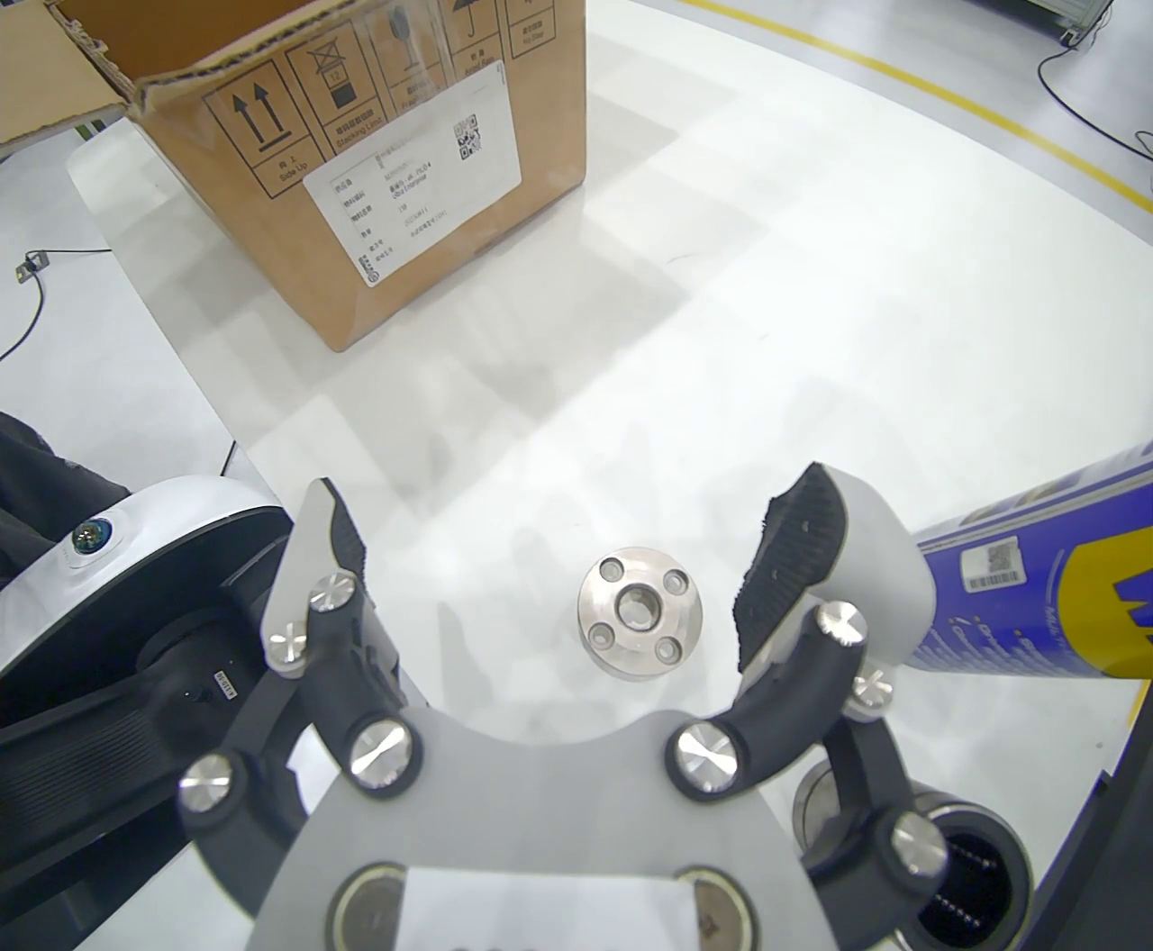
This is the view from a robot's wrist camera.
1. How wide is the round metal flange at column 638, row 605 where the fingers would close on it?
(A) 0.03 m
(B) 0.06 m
(B)
